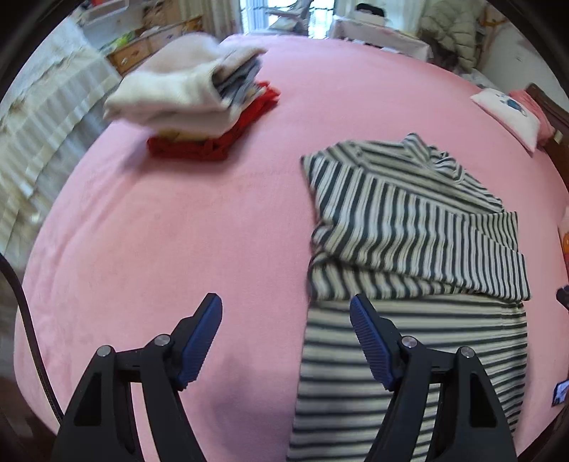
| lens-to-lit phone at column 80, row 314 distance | Not in the image. |
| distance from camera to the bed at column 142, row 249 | 0.25 metres. |
